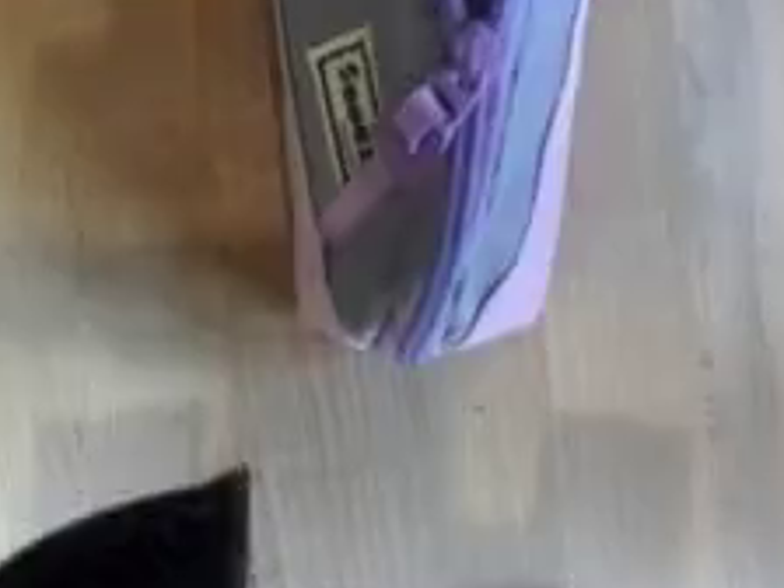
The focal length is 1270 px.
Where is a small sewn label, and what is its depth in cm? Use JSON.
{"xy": [348, 78], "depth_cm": 31.5}
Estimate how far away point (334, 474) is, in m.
0.379
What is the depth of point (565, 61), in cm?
29.1
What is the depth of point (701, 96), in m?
0.373
